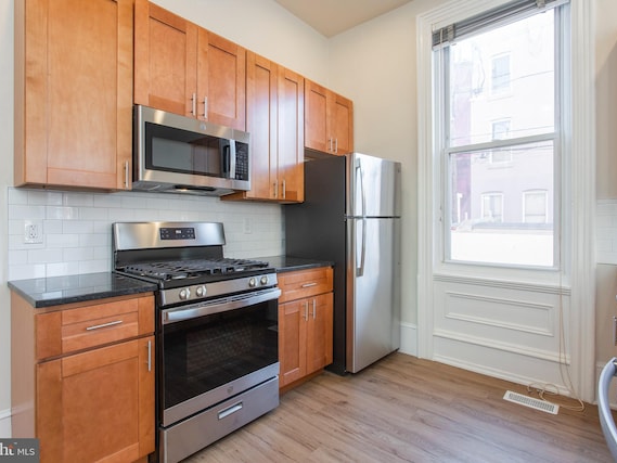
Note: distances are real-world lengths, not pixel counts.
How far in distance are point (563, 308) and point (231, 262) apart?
2352 millimetres

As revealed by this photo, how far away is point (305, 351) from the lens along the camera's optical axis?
2.55m

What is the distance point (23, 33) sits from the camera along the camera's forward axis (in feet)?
5.33

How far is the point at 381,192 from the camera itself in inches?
115

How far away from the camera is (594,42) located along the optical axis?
2.28 m

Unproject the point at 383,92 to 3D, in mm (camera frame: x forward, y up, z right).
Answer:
(3355, 1343, 724)

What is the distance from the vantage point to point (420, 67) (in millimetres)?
3064

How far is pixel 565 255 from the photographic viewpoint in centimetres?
247

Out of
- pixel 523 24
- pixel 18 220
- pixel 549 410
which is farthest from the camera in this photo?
pixel 523 24

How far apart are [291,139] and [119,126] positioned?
1.31m

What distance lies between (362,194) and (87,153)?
1834mm

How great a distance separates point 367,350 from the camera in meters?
2.82

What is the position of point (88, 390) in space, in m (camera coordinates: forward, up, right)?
(1.49, -0.68, -0.94)

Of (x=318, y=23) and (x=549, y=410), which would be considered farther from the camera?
(x=318, y=23)

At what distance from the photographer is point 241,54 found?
8.01 feet

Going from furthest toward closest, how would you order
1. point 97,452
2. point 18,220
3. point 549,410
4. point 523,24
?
point 523,24, point 549,410, point 18,220, point 97,452

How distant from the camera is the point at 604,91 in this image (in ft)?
7.42

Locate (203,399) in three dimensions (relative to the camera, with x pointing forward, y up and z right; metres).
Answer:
(1.84, -0.88, -0.55)

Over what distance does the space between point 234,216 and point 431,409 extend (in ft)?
6.55

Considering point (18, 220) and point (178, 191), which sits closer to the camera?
point (18, 220)

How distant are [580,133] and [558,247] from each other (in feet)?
2.61

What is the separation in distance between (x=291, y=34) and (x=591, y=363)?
11.9ft

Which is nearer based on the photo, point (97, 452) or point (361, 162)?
point (97, 452)
